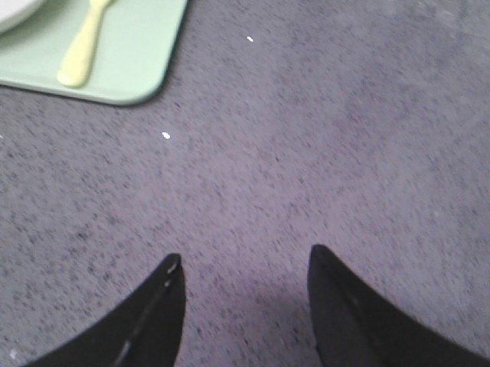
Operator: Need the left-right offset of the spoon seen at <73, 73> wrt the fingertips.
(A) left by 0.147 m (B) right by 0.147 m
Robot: A
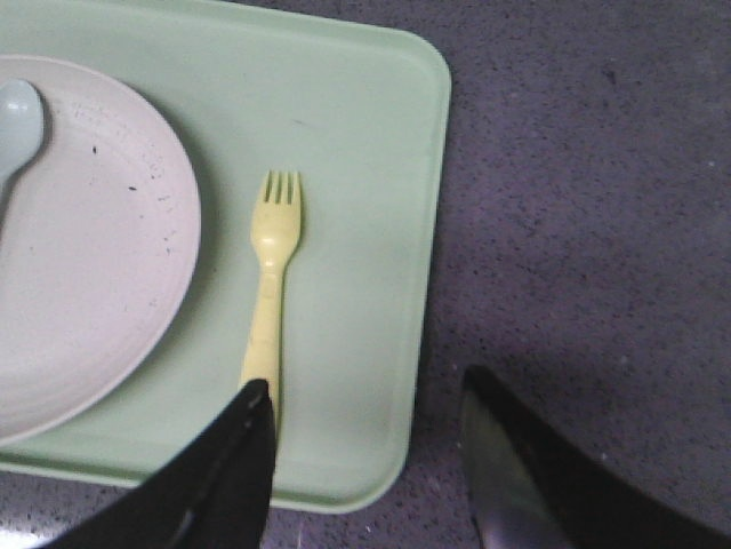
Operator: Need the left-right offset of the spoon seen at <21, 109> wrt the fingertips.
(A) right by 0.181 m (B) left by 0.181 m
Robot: B
